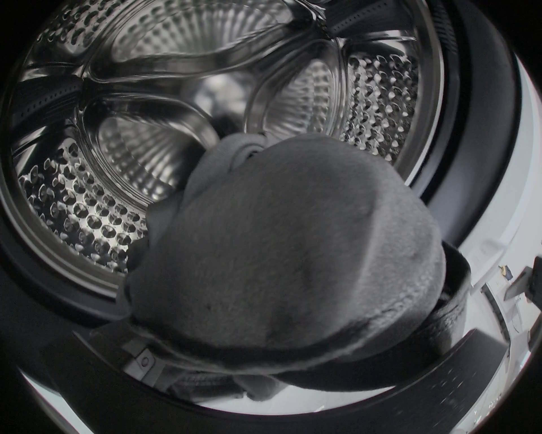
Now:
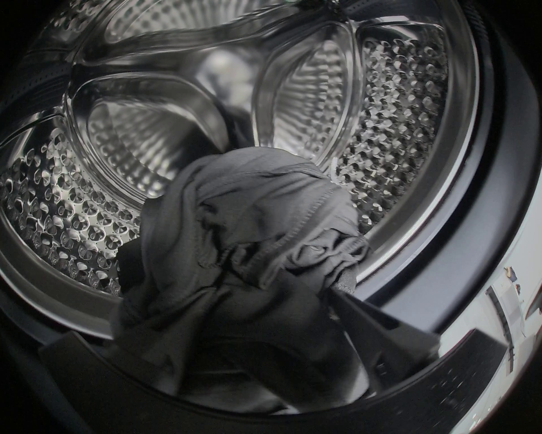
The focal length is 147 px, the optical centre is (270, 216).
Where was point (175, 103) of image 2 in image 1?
[175, 121]
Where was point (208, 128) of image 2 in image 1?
[204, 141]
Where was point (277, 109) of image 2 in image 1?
[267, 121]
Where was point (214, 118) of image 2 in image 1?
[210, 133]
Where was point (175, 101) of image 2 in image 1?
[176, 119]
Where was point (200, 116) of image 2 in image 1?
[197, 131]
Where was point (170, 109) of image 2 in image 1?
[170, 125]
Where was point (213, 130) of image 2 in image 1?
[209, 143]
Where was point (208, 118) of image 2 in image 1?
[205, 133]
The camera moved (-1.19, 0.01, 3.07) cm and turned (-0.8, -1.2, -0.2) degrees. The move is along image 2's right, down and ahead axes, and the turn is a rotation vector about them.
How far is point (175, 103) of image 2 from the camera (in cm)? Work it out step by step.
Same point in image 1: (175, 121)
Lens distortion: too large to triangulate
Estimated depth ≈ 13.4 cm
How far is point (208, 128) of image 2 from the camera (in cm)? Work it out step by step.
Same point in image 1: (204, 141)
Lens distortion: too large to triangulate
Estimated depth ≈ 16.7 cm
